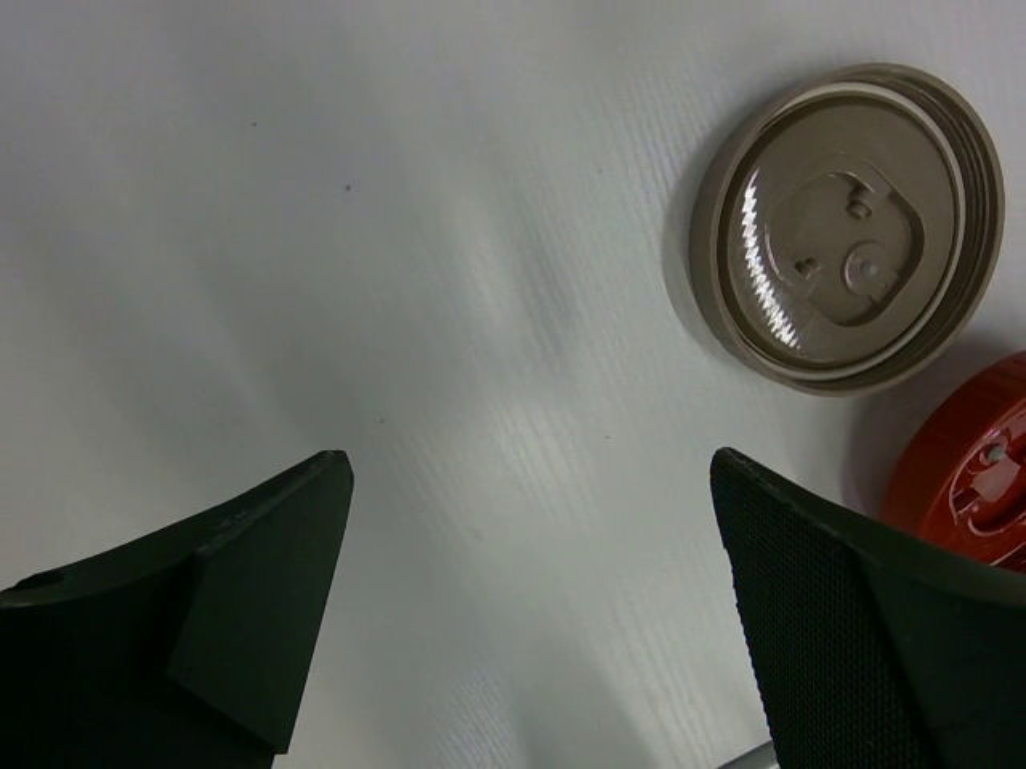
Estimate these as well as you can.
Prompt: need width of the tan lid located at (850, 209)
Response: approximately 0.118 m

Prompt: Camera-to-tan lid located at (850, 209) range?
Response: approximately 0.229 m

